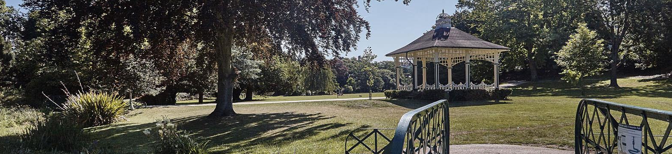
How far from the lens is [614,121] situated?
9.32 feet

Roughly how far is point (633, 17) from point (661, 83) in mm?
4746

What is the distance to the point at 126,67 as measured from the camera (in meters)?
18.4

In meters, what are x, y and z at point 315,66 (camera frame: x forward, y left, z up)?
(13.98, 0.69, 0.34)

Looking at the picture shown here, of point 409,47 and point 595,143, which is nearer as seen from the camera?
point 595,143

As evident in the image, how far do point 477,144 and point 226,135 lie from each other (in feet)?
18.2

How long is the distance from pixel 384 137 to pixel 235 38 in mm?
10439

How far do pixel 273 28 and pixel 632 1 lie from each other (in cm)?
2698

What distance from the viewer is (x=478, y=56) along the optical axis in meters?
23.3

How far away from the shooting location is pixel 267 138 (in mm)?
9117

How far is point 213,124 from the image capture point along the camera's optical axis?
12.2 meters

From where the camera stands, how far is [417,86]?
75.0 ft

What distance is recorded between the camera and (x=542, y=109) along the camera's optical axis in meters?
14.5

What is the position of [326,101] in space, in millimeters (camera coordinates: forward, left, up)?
(24023, 541, -1402)

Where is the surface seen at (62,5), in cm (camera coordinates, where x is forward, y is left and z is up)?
(1006, 653, 169)

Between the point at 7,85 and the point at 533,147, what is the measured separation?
93.3ft

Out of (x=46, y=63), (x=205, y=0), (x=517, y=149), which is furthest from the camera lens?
(x=46, y=63)

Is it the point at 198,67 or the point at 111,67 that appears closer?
the point at 111,67

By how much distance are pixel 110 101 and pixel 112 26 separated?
3177 mm

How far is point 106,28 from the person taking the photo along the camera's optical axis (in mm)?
10720

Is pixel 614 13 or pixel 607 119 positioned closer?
pixel 607 119

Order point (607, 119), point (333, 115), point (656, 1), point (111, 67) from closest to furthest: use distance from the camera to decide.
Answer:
point (607, 119) → point (111, 67) → point (333, 115) → point (656, 1)

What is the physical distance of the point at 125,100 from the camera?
704 inches
